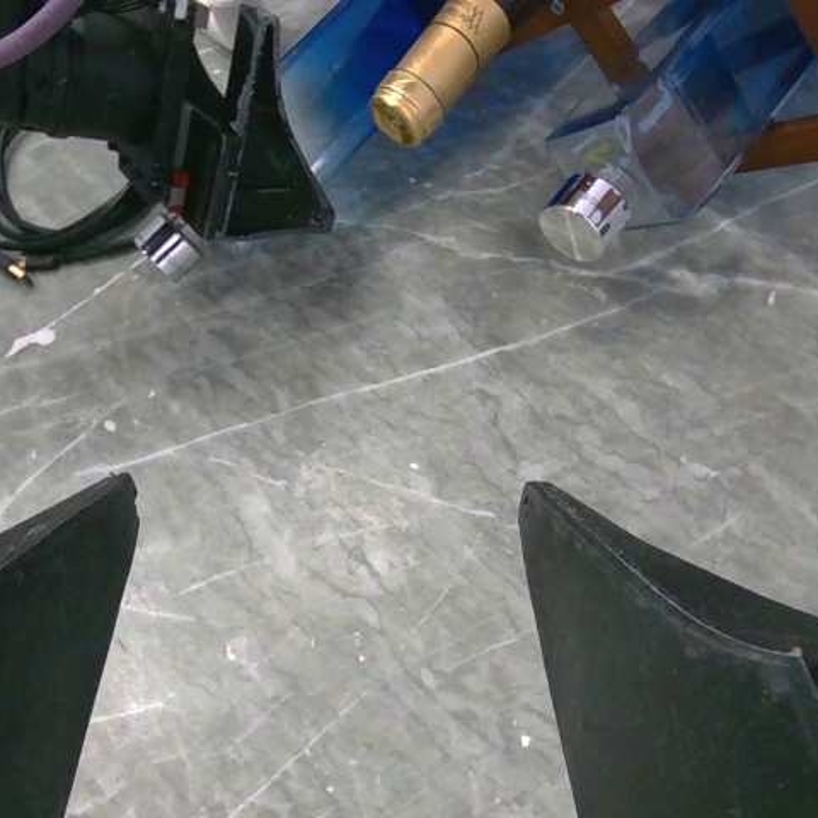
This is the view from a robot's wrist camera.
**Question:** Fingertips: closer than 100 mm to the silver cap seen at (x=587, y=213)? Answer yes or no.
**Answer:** No

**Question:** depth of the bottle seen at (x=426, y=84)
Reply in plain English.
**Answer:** Roughly 300 mm.

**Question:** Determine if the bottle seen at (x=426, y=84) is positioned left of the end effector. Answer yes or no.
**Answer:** No

